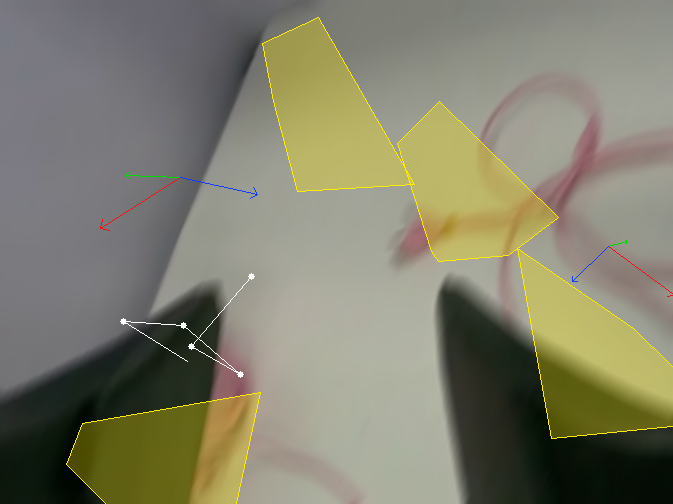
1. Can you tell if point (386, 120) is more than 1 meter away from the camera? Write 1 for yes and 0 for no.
0
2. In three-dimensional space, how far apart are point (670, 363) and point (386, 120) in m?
0.372 meters
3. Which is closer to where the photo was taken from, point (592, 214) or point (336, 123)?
Point (592, 214)
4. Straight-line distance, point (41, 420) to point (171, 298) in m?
0.774 meters
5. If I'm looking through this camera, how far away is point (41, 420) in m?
0.075 meters
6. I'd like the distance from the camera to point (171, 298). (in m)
0.828 meters
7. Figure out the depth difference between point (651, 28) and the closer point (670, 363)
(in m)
0.094 meters
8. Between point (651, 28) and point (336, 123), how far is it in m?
0.344 meters
